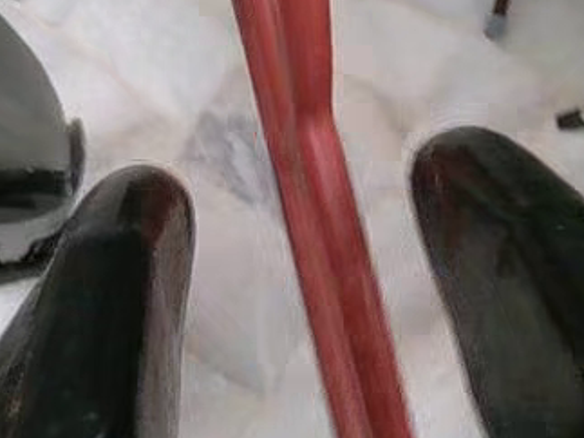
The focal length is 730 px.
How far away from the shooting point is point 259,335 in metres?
0.799

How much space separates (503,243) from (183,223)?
0.039m

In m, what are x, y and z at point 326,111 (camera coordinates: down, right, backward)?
(-0.017, 0.005, -0.114)

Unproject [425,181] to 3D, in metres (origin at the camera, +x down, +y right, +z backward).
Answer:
(-0.005, 0.018, -0.100)

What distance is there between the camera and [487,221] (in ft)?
0.254

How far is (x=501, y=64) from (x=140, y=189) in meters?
0.923

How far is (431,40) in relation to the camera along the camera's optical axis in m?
0.954

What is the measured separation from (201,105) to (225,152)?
2.78 inches

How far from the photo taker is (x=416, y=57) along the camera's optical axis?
3.096 feet

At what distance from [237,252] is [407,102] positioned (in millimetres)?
290

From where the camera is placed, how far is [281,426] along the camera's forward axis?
2.522 ft

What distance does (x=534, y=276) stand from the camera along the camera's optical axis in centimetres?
6.8

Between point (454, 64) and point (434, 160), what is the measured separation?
88.5 cm

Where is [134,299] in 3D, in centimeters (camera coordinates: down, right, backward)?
(0.7, -1.4, -6.6)

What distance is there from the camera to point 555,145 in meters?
0.907

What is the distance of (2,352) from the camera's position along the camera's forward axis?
0.217 ft

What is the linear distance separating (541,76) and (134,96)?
1.682 feet

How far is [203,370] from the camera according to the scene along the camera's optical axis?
2.572ft
